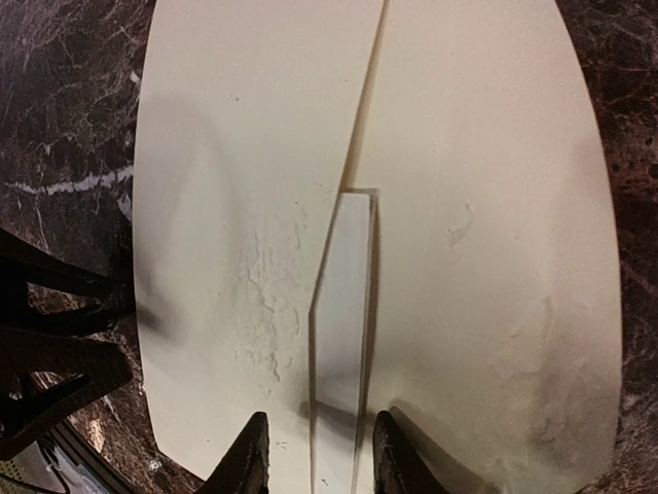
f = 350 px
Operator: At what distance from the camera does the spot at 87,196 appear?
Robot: 14.4 cm.
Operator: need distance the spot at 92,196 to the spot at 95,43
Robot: 7.8 cm.
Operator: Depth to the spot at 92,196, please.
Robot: 14.3 cm.
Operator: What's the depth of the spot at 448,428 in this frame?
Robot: 8.9 cm.
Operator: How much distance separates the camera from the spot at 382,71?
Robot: 7.9 cm.
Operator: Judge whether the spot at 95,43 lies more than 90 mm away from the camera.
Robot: Yep.
